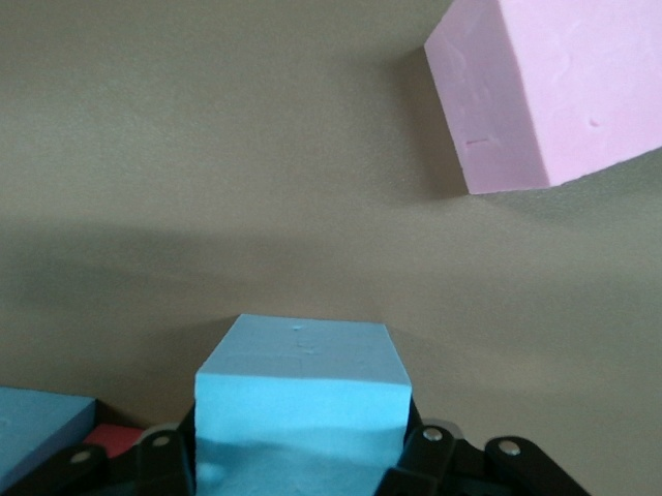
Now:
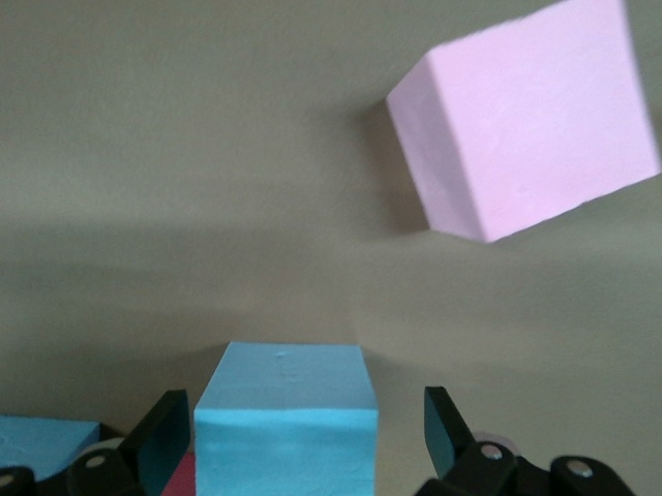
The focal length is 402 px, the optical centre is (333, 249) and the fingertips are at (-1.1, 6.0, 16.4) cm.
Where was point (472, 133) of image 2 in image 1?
[535, 54]
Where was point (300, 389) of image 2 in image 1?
[319, 360]
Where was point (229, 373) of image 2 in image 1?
[238, 341]
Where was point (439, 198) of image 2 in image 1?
[482, 153]
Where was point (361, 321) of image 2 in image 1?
[388, 297]
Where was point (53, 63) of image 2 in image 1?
out of view
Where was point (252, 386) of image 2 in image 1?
[265, 355]
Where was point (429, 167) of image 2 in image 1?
[473, 116]
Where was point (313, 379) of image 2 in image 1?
[334, 352]
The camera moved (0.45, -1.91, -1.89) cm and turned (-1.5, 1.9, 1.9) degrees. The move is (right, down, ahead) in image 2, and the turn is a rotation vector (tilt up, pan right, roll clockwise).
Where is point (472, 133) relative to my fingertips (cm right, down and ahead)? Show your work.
In image 1: (535, 54)
Lens distortion: small
Corrected for the turn = (535, 54) rotated by (1.5, -1.9, -1.9) degrees = (514, 38)
Shift in y = 38 − 133 = -95 px
Pixels from centre = 38 − 249 = -211 px
Depth = (focal length × move down − pixels from centre × move ahead) ÷ shift = (402 × (-1.91) − (-211) × (-1.89)) ÷ (-95) = (-767.82 − 398.79) ÷ (-95) = -1166.61 ÷ (-95) = 12.3 cm
Right of the camera = (x − centre x) × depth ÷ focal length = (472 − 333) × 12.3 ÷ 402 = 4.3 cm
Down from the camera = (y − centre y) × depth ÷ focal length = (133 − 249) × 12.3 ÷ 402 = -3.5 cm
Offset = (right, down, depth) − fingertips = (4.3, -3.5, 12.3) − (-1.1, 6.0, 16.4) = (5.4, -9.5, -4.1) cm
Between the fingers? no
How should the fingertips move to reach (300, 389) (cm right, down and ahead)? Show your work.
In image 1: (319, 360)
Lens distortion: small
Corrected for the turn = (319, 360) rotated by (1.5, -1.9, -1.9) degrees = (309, 350)
Shift in y = 350 − 389 = -39 px
Pixels from centre = 350 − 249 = 101 px
Depth = (focal length × move down − pixels from centre × move ahead) ÷ shift = (402 × (-1.91) − 101 × (-1.89)) ÷ (-39) = (-767.82 − (-190.89)) ÷ (-39) = -576.93 ÷ (-39) = 14.8 cm
Right of the camera = (x − centre x) × depth ÷ focal length = (300 − 333) × 14.8 ÷ 402 = -1.2 cm
Down from the camera = (y − centre y) × depth ÷ focal length = (389 − 249) × 14.8 ÷ 402 = 5.2 cm
Offset = (right, down, depth) − fingertips = (-1.2, 5.2, 14.8) − (-1.1, 6.0, 16.4) = (-0.1, -0.8, -1.6) cm
Between the fingers? yes
